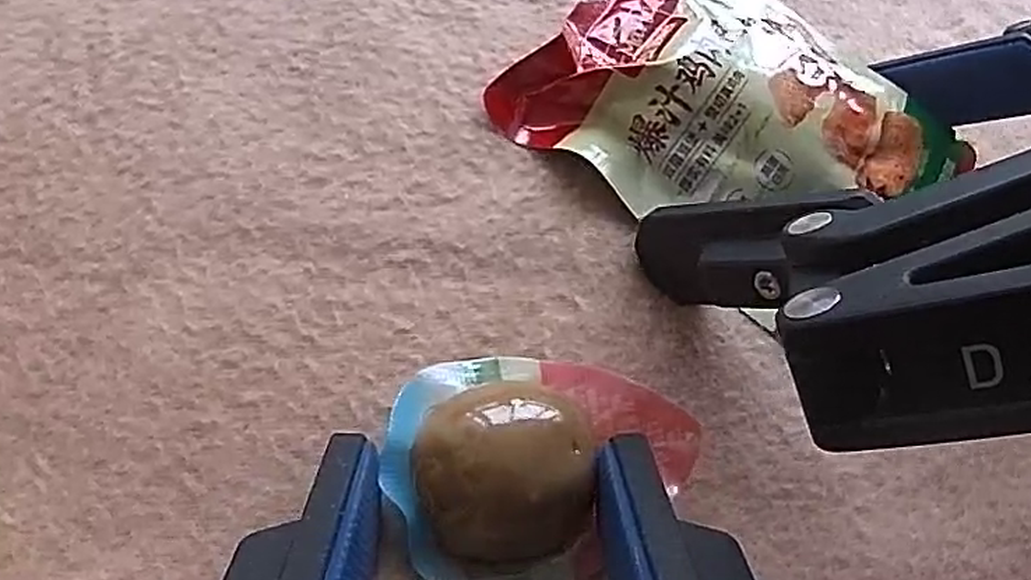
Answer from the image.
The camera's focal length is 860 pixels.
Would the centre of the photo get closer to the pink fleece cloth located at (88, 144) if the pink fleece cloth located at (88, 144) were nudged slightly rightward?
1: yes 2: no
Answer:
1: yes
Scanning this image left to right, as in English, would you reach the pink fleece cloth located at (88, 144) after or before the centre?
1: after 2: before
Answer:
2: before
